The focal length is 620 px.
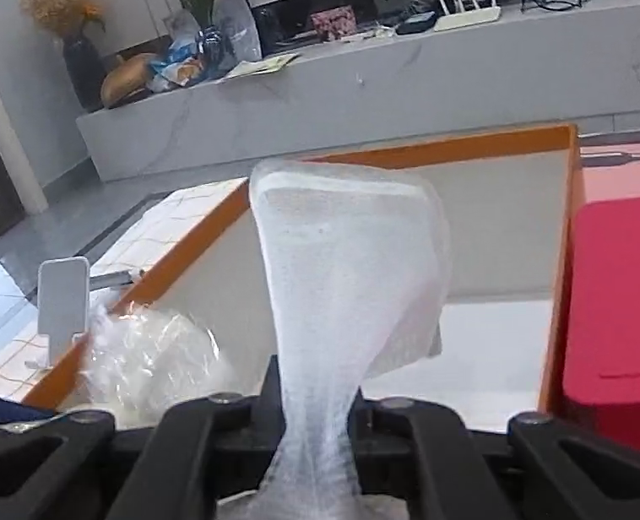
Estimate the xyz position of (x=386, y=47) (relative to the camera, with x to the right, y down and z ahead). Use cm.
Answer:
(19.1, -60.4, 174.4)

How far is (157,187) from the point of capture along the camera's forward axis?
2259 mm

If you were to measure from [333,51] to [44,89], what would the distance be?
4.392ft

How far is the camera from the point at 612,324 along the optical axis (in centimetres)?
20.4

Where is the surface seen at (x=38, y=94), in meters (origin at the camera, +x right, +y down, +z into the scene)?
(-1.180, -0.682, 2.417)

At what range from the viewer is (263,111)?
2.036 metres

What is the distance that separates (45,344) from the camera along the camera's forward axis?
1.853 ft

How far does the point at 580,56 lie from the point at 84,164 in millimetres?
2075

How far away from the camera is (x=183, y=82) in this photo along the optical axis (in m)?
2.162

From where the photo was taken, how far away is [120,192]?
235.8 cm

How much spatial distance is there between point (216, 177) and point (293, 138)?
0.305 m

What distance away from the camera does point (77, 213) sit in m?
2.324

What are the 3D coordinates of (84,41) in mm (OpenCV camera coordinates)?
(-939, -860, 2310)

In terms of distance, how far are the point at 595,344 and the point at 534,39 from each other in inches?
61.39

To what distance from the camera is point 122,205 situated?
7.278ft

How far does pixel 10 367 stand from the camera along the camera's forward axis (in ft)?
1.785

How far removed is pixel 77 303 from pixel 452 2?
64.74 inches
